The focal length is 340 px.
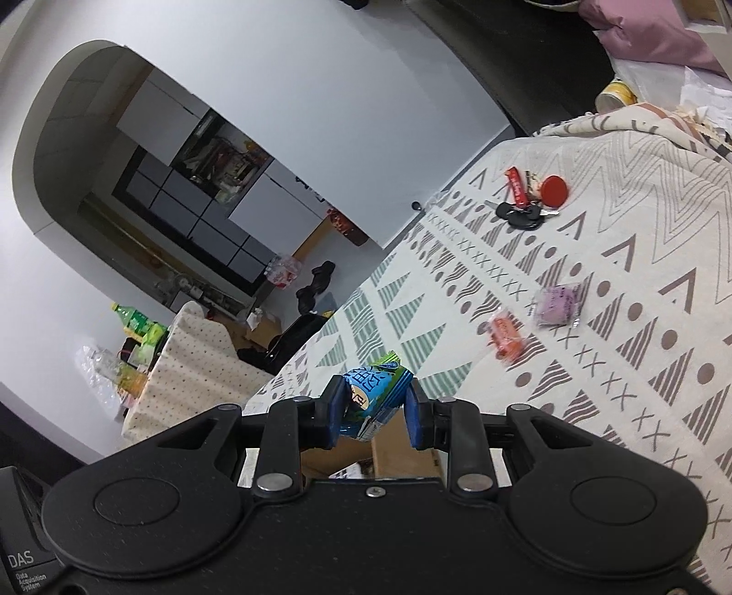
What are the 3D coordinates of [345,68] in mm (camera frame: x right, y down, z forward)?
(-124, -964, 1166)

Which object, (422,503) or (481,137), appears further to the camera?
(481,137)

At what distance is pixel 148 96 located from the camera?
1.908 m

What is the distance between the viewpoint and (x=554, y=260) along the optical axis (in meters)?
0.338

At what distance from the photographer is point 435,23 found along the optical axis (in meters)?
0.472

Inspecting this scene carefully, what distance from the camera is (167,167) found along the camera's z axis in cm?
257.6

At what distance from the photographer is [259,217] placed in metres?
2.556

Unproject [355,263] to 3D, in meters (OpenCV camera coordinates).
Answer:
(-0.113, -0.222, 1.935)

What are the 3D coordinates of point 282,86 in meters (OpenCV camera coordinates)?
(-0.379, -0.882, 1.160)

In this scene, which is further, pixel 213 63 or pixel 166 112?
pixel 166 112

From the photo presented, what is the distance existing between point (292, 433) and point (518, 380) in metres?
0.279

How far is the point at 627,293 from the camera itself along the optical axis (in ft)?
0.814

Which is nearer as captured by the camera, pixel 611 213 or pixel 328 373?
pixel 611 213

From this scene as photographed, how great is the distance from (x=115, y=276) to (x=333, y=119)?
1490 millimetres

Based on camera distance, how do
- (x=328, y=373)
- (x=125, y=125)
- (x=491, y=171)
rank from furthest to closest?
(x=125, y=125), (x=328, y=373), (x=491, y=171)

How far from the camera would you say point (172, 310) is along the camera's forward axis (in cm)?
259.8

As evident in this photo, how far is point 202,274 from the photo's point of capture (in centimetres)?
312.3

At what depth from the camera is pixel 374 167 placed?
1.415 m

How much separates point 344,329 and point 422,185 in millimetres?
1077

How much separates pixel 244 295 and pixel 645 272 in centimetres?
345.3

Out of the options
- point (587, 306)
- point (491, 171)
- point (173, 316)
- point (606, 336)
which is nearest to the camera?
point (606, 336)

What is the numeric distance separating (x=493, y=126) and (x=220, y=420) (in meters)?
1.676

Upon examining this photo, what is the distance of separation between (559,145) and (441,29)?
334 millimetres
